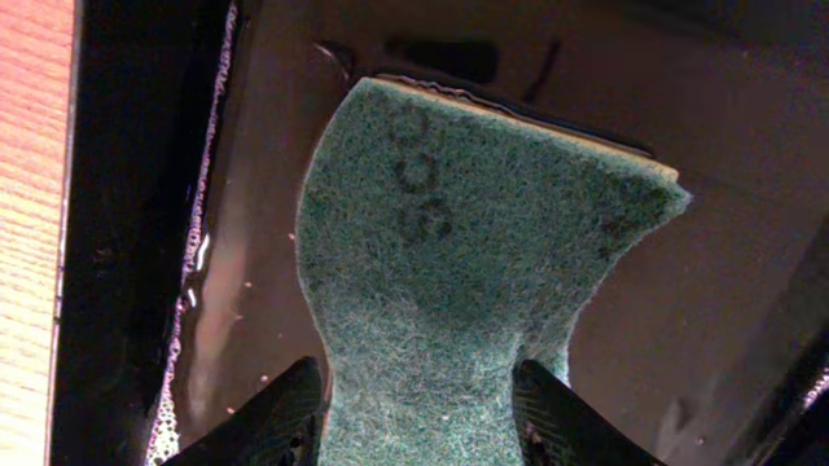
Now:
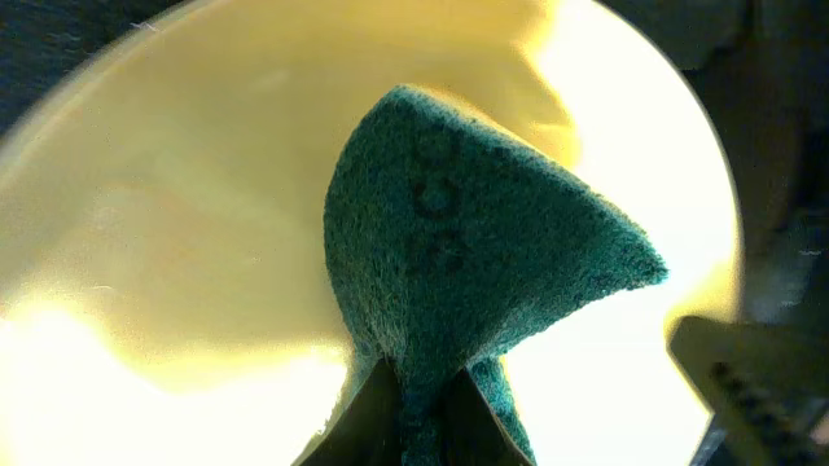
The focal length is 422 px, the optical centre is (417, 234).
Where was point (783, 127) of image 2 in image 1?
out of view
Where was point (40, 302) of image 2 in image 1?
out of view
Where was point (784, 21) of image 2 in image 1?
out of view
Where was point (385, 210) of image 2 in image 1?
moved
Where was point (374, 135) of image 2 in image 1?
moved
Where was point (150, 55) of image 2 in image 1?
out of view
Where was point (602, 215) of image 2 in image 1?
moved
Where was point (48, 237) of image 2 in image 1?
out of view
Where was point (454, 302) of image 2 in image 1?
moved
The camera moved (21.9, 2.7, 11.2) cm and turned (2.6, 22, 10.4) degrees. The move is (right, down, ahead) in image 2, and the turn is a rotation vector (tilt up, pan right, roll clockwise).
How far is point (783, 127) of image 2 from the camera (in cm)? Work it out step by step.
In image 1: out of view, so can't triangulate
Depth by eye ≈ 15.0 cm
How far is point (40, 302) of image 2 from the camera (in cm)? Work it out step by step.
In image 1: out of view, so can't triangulate
Depth by eye ≈ 7.8 cm
